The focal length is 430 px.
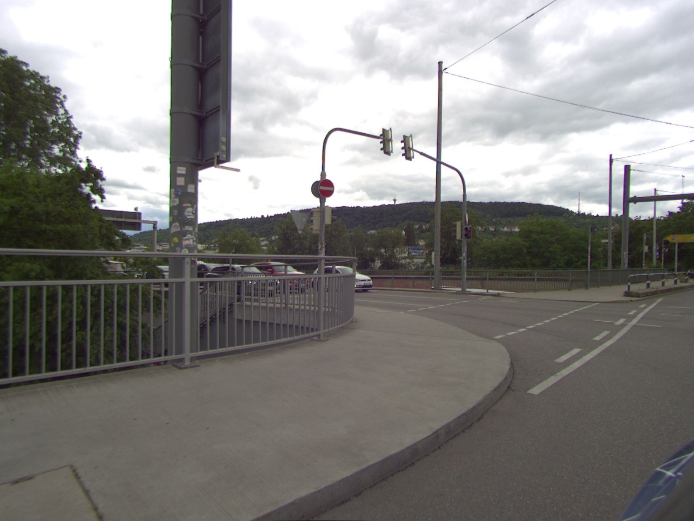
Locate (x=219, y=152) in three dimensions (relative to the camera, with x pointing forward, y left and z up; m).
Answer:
(5.21, 1.58, 1.28)

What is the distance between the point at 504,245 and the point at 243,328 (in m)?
59.4

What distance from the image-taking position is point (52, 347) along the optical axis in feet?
41.4

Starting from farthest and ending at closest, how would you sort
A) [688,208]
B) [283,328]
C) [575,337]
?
[688,208], [283,328], [575,337]

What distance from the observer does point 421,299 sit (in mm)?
17521

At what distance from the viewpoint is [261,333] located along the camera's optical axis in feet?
46.3

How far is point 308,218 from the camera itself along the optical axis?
1444 centimetres

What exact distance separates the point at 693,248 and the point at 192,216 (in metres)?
77.7

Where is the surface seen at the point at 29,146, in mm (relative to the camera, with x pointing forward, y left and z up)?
(32438, 24958, 8587)

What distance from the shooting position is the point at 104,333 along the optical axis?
12342 millimetres

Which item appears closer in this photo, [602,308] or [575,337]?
[575,337]

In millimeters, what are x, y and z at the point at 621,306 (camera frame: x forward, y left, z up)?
(15484, -9491, -1532)

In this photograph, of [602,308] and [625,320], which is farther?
[602,308]

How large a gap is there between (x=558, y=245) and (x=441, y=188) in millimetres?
45974

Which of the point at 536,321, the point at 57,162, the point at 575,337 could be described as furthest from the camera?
the point at 57,162

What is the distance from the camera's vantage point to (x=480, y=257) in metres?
66.9

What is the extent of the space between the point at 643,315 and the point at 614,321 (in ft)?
7.34

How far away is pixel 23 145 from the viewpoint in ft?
97.2

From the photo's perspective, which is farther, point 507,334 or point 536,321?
point 536,321

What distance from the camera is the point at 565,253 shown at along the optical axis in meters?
61.9

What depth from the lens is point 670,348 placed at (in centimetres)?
799

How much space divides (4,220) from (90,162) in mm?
2794

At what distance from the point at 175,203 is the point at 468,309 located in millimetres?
11034
